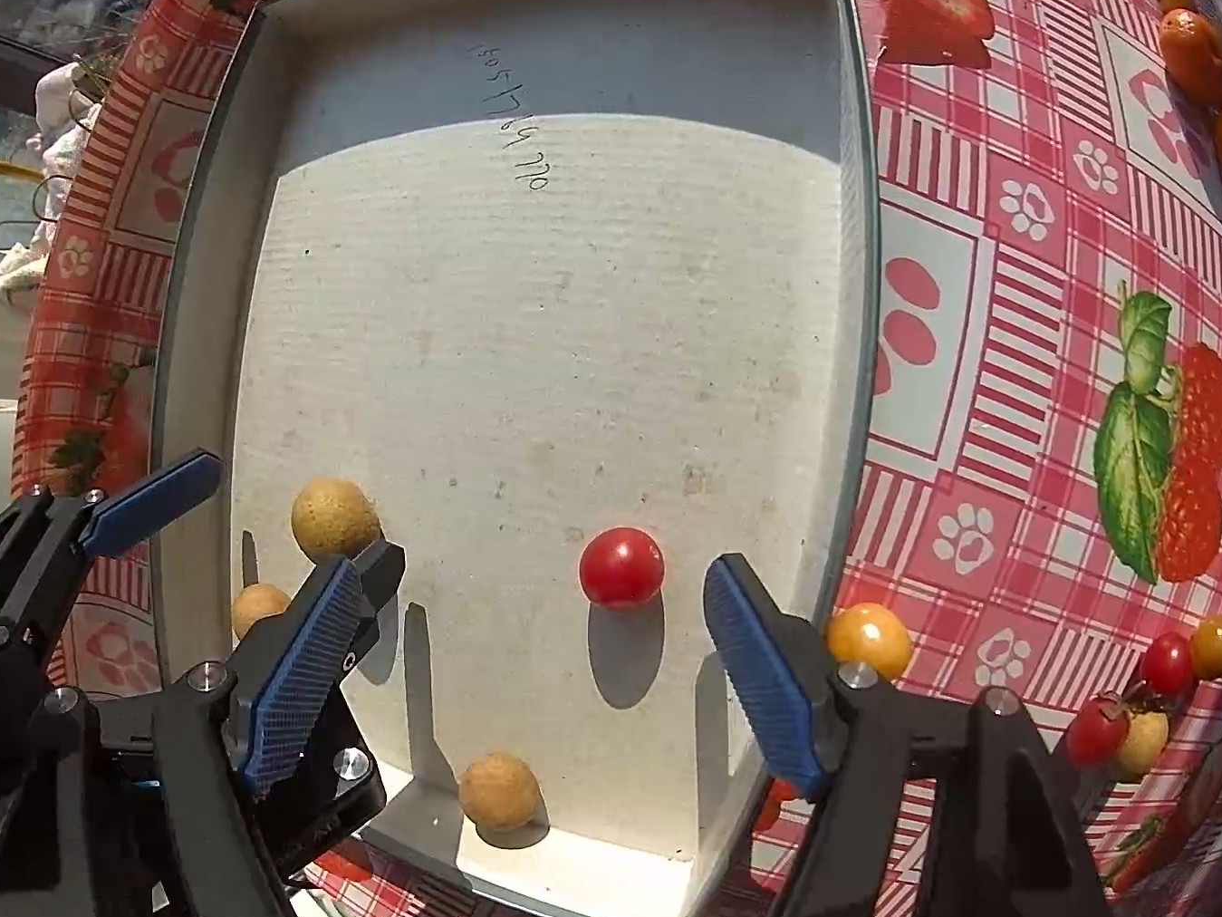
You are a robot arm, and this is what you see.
Is the yellow tomato at (869, 641) farther from the left or right edge of the photo?
Answer: left
Swinging the camera right or left would put the yellow tomato at (869, 641) closer to the centre of view. Which is it?
Answer: right
To move the view from the tan round fruit at (334, 518) over to the red cherry tomato at (622, 566), should the camera pan right or left?
Answer: right
